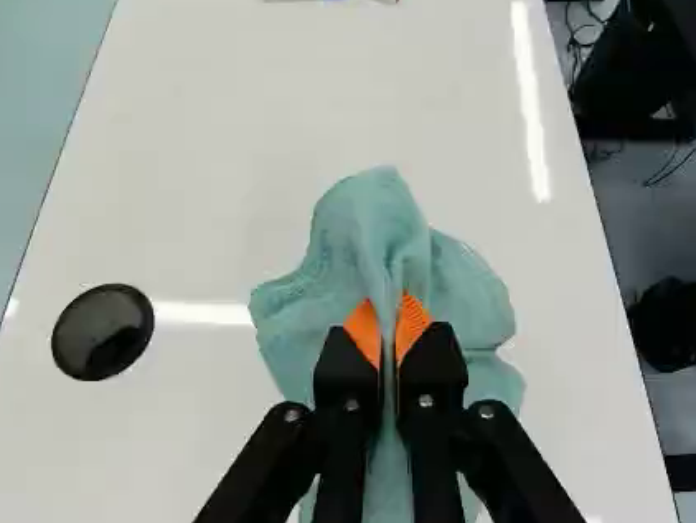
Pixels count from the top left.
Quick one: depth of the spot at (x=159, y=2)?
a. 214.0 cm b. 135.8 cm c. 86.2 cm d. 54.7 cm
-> d. 54.7 cm
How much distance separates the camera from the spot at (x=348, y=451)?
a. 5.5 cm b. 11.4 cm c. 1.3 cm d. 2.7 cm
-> b. 11.4 cm
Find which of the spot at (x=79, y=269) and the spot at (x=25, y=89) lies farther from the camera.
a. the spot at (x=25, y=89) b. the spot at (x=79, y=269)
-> a. the spot at (x=25, y=89)
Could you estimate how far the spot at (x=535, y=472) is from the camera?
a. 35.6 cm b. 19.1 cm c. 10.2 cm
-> c. 10.2 cm
